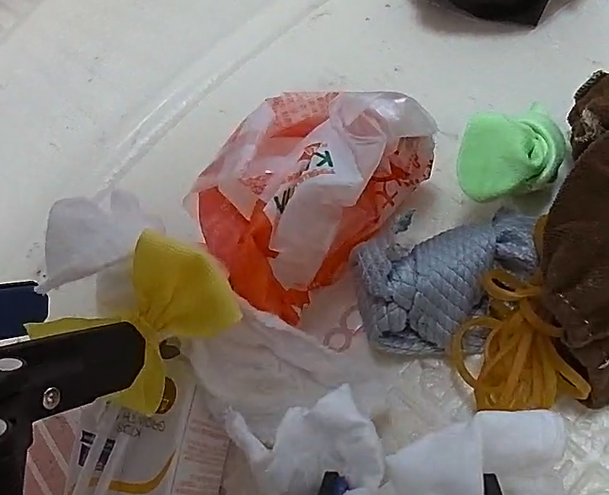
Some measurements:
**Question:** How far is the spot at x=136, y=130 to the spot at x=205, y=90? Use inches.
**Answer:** About 1.8 in.

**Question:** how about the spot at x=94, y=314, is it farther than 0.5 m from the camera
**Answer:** No.

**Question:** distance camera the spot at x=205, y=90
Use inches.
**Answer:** About 11.3 in from the camera.

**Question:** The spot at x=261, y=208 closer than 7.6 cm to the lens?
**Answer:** No.

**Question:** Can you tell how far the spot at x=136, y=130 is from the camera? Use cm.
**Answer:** Somewhere near 29.2 cm.

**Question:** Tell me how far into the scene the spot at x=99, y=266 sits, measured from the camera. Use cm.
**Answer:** Looks like 13.9 cm.

